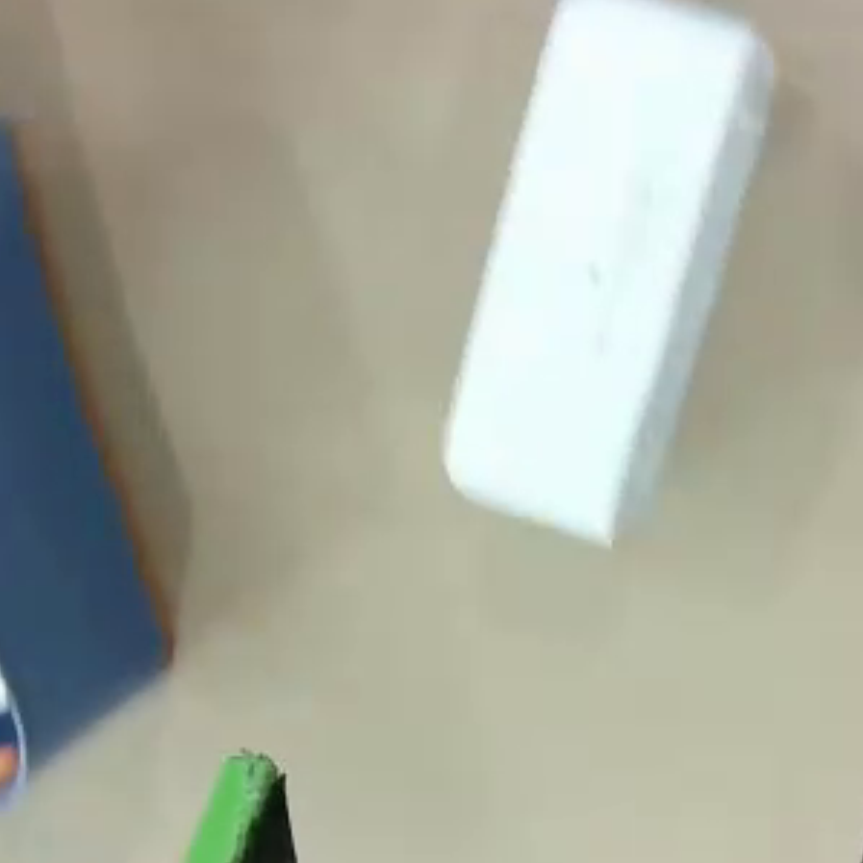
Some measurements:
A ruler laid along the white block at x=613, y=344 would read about 5.3 inches.
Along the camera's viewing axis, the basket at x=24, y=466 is 14.2 inches out.
